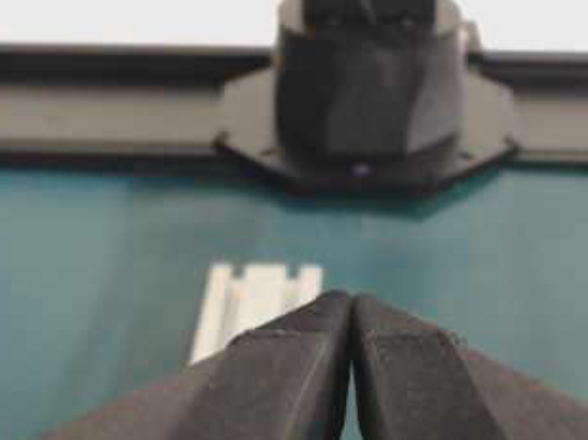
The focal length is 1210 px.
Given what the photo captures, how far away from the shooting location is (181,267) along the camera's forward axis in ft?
2.261

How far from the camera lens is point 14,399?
587 mm

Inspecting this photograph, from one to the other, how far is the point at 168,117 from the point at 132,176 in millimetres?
92

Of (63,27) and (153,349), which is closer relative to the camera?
(153,349)

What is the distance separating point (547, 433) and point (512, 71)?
32.99 inches

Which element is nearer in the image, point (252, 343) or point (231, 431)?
point (231, 431)

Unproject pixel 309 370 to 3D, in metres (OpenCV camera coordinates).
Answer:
(0.002, 0.016, 0.127)

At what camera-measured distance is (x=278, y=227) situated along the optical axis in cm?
72.3

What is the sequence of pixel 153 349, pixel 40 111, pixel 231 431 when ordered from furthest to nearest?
1. pixel 40 111
2. pixel 153 349
3. pixel 231 431

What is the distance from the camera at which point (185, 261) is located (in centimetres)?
69.3

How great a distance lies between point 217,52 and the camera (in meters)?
0.932

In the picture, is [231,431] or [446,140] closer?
[231,431]

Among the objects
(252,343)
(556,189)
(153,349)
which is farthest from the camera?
(556,189)

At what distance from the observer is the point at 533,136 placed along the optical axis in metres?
0.825

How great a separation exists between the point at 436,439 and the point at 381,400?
0.55 inches

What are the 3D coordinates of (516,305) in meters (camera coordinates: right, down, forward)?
(0.120, 0.046, 0.647)

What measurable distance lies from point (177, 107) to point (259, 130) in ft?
0.321

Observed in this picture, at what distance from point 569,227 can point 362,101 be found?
147 mm

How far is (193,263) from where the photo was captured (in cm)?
69.1

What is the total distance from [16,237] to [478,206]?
277mm

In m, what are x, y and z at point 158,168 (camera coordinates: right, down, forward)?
(-0.087, -0.033, 0.790)

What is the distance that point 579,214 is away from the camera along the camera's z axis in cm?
72.8

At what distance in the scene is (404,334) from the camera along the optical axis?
13.7cm
